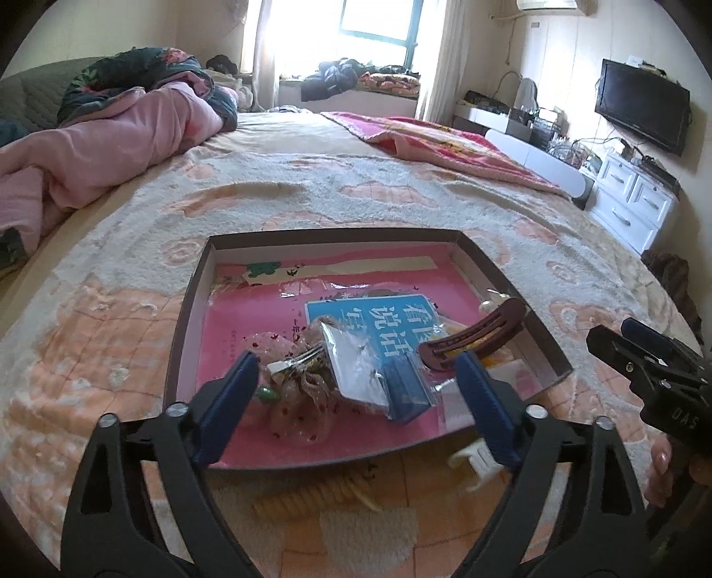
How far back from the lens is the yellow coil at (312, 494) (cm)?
11.7
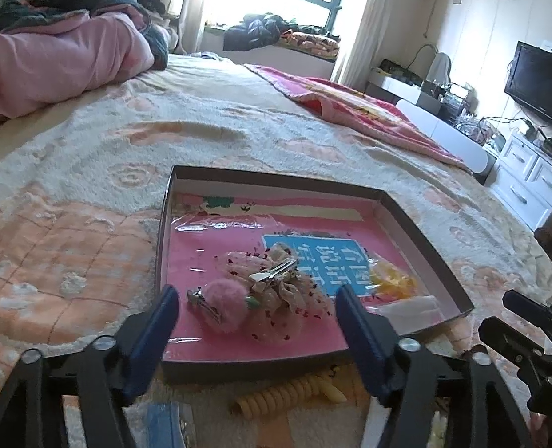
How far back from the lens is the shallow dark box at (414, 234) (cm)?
33.1
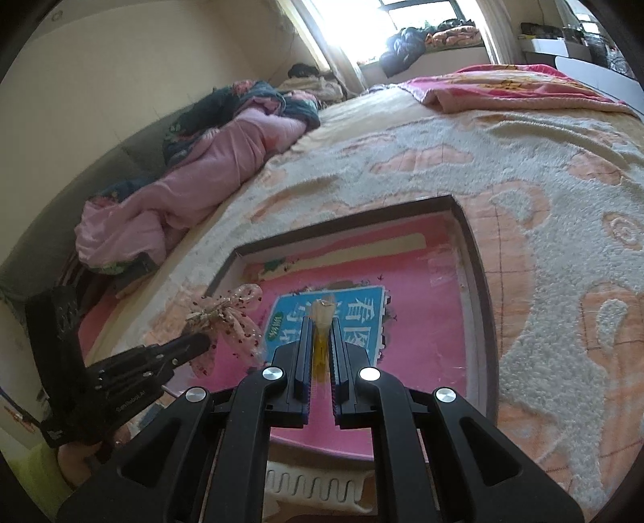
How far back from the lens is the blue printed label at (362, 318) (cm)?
20.4
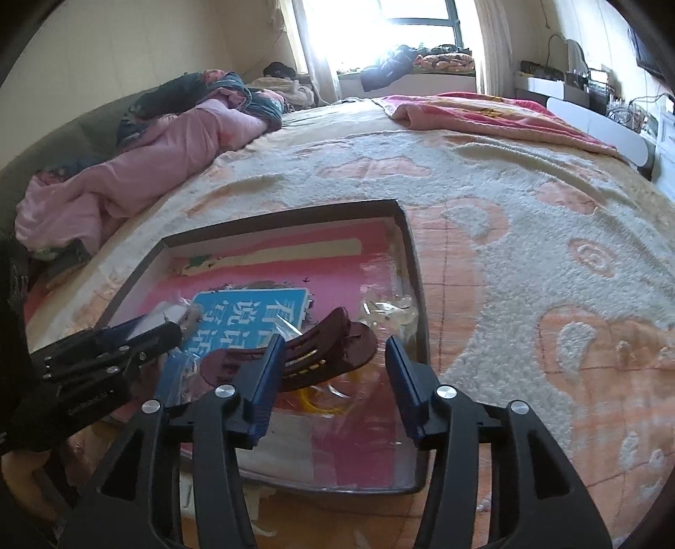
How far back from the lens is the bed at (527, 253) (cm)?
19.3
